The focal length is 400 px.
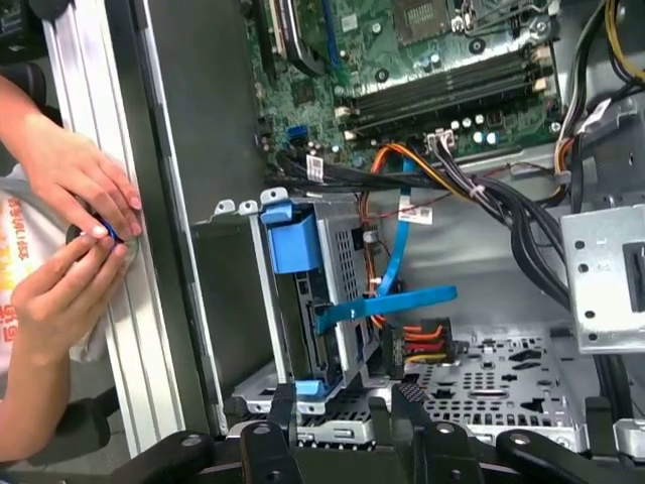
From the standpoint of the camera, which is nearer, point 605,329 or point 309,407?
point 605,329

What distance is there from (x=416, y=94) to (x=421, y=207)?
3.73 inches

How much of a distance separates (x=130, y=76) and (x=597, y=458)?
0.999 ft

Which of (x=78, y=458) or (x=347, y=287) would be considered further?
(x=78, y=458)

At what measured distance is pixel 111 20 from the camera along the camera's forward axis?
23.4cm

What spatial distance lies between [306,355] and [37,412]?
497mm

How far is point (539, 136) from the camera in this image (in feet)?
0.964

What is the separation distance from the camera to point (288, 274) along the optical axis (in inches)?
9.09

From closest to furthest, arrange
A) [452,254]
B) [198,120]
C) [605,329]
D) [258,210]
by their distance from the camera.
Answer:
[605,329] → [258,210] → [198,120] → [452,254]

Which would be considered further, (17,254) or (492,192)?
(17,254)

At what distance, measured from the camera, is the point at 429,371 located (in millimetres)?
288

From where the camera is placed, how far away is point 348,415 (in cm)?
22.2

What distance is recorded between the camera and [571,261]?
0.169m

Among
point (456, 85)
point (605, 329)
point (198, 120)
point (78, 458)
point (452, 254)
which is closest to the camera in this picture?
point (605, 329)

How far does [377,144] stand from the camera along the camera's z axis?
327mm

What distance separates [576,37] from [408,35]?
12.0 cm

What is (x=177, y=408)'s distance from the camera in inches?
19.27

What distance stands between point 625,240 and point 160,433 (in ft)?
1.731

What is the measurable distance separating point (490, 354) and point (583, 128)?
6.53 inches

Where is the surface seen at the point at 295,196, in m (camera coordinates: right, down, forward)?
(-0.023, -0.047, 0.373)

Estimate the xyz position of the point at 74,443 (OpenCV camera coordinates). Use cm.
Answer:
(-38.9, 31.1, 62.6)

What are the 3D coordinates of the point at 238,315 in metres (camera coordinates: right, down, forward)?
(-0.059, 0.050, 0.291)

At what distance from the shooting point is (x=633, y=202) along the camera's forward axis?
177mm
